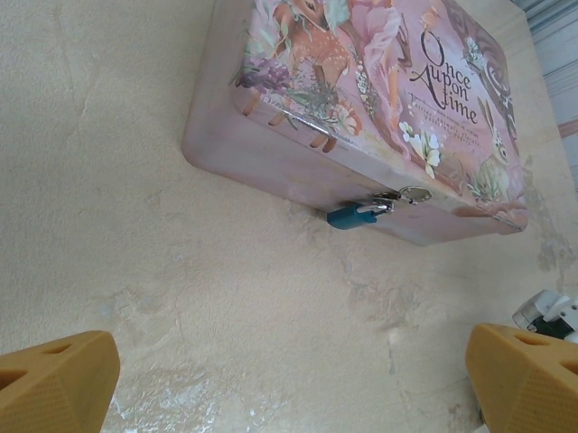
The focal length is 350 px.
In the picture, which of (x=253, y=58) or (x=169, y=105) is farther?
(x=169, y=105)

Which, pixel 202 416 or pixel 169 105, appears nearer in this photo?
pixel 202 416

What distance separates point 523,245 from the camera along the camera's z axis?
436mm

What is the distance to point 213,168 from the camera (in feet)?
0.697

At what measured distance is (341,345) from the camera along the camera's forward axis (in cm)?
24.6

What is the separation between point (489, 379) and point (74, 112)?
21.2 cm

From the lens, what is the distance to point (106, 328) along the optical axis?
0.557 feet

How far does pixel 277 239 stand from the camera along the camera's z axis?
0.776 feet

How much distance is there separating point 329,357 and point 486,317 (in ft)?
0.690

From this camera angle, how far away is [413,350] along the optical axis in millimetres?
284

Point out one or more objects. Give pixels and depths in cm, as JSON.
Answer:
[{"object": "tin", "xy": [298, 149], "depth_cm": 17.7}, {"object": "padlock", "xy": [348, 215], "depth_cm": 23.9}]

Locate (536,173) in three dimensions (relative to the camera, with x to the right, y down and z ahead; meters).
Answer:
(0.369, -0.060, 0.513)

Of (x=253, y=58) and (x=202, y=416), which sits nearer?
(x=253, y=58)

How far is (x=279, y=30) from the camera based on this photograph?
0.160 metres

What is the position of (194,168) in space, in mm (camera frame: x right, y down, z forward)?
(-55, -28, 215)

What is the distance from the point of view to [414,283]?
0.304 meters

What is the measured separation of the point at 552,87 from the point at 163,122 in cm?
77.4

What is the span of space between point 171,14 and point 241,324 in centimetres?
20.4
